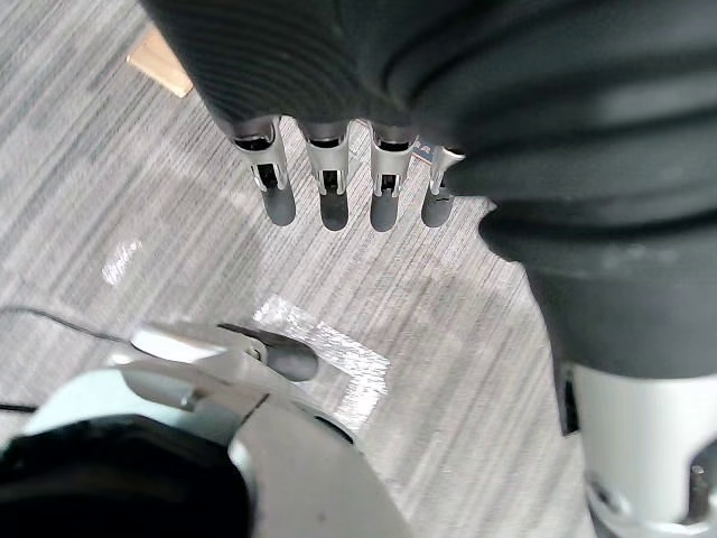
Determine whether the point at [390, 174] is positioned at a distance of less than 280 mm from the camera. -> Yes
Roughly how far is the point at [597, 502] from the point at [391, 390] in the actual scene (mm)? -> 522 mm
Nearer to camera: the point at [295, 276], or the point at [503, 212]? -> The point at [503, 212]
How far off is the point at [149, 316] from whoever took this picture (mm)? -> 526 mm
